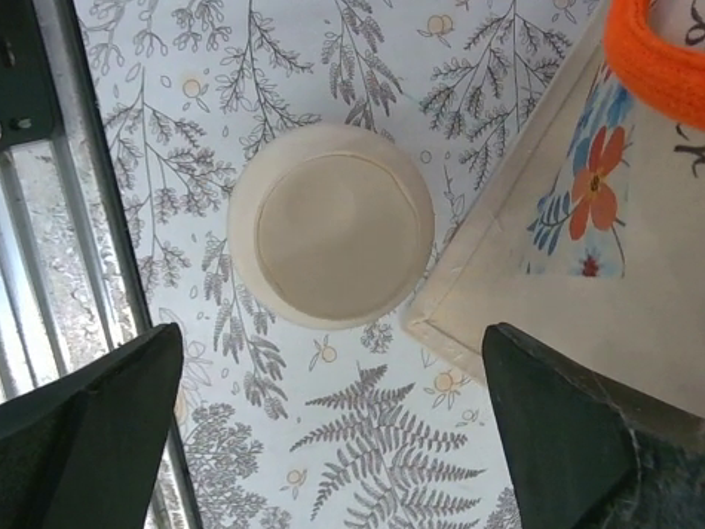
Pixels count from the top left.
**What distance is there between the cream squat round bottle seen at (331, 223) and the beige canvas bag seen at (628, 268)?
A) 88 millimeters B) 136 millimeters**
A

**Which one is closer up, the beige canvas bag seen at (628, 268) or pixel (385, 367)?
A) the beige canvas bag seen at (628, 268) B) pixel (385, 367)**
A

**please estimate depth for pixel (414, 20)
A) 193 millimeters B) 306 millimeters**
B

